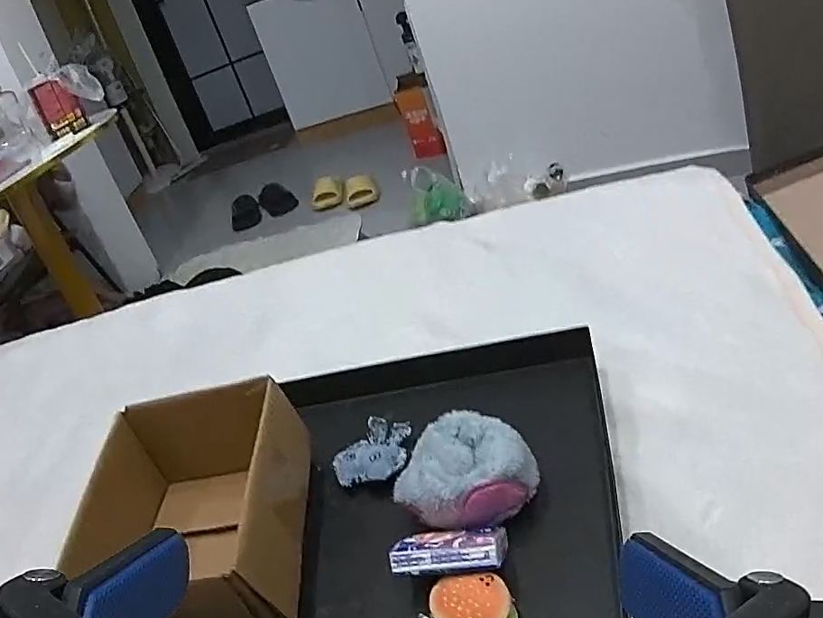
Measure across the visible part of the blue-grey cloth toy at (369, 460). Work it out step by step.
Actual span ≈ 7.5 cm
Opposite edges: (346, 487), (403, 422)
Apparent span = √((403 - 346)² + (487 - 422)²) = 86 px
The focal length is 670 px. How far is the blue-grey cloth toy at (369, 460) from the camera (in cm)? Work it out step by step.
Depth = focal length · actual span / apparent span = 670 · 7.5 / 86 = 58.4 cm
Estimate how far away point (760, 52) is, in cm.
71.4
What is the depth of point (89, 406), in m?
0.83
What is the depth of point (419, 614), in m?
0.44
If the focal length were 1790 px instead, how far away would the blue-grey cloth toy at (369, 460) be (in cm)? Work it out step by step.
Depth = focal length · actual span / apparent span = 1790 · 7.5 / 86 = 156.1 cm
